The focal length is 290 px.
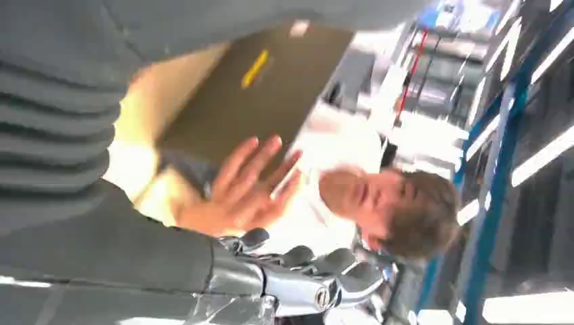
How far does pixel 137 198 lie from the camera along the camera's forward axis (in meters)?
0.52

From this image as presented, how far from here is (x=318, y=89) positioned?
37.9 centimetres

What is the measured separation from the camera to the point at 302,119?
363mm
